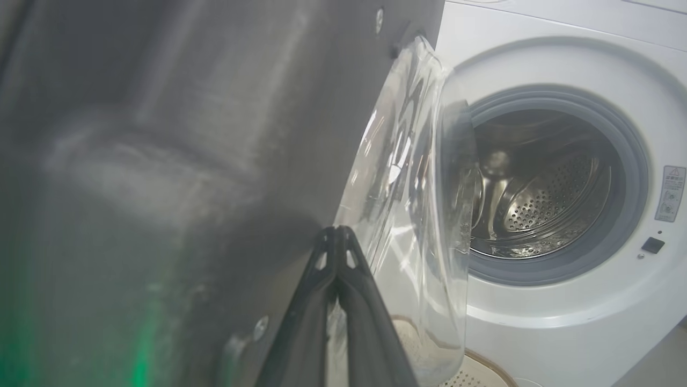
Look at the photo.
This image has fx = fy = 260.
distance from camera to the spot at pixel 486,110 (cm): 39.6
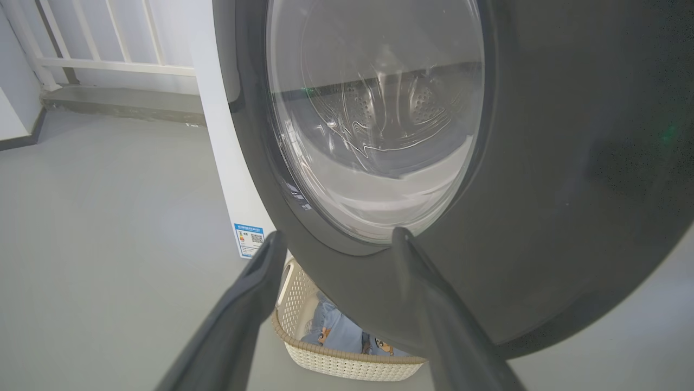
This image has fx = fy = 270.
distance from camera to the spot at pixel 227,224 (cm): 76.0
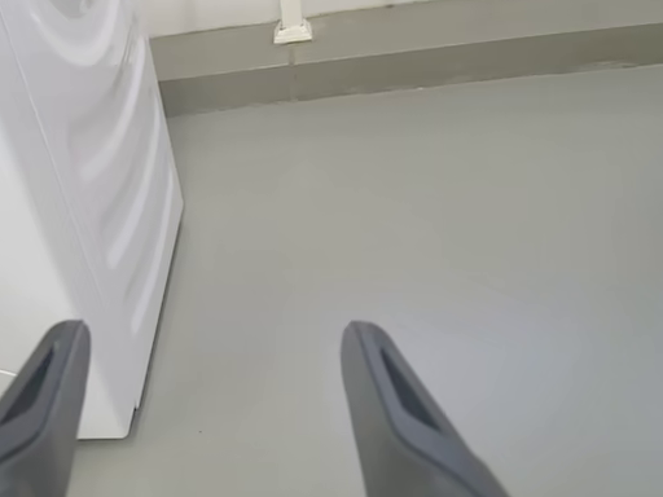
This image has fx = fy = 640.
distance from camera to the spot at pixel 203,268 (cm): 81.1
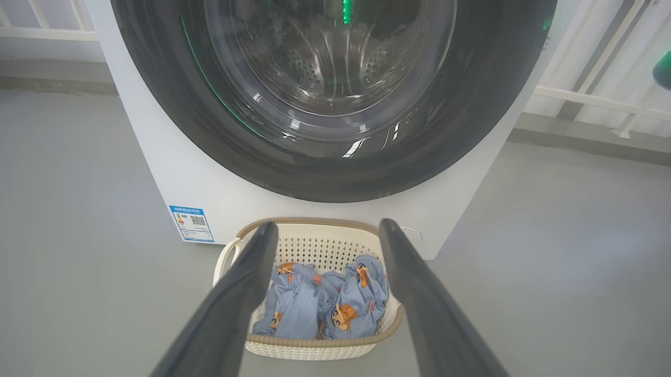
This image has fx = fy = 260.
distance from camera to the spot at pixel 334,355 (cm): 38.5
